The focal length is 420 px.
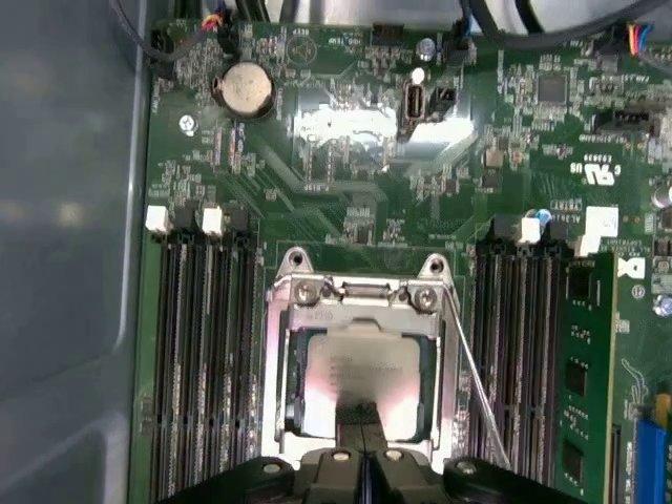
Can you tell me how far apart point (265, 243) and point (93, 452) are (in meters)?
0.10

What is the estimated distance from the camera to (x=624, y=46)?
0.16 meters

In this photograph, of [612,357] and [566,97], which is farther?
[566,97]

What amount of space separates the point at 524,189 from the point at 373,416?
0.349ft

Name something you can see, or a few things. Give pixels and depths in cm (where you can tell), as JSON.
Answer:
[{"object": "silver cpu cover", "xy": [280, 362], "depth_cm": 16.4}, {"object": "thin wire locking lever", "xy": [475, 382]}, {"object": "memory stick", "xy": [585, 389], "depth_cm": 14.3}, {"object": "coin battery", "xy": [245, 90], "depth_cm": 16.2}]

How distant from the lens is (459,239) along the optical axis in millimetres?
166

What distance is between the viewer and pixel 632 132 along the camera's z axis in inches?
6.60

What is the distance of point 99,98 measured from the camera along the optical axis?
0.14 m

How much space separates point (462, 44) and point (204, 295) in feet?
0.45

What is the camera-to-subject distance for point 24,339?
0.11 meters

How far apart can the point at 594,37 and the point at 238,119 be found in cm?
14.6

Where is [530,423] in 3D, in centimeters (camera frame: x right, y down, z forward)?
(7.7, 6.5, 16.1)

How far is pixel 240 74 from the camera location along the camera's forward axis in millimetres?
162

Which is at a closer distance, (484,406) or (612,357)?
(612,357)

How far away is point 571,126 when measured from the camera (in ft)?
0.55

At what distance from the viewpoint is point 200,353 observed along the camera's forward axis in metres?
0.16

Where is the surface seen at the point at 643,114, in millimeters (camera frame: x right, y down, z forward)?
(119, -54, 158)
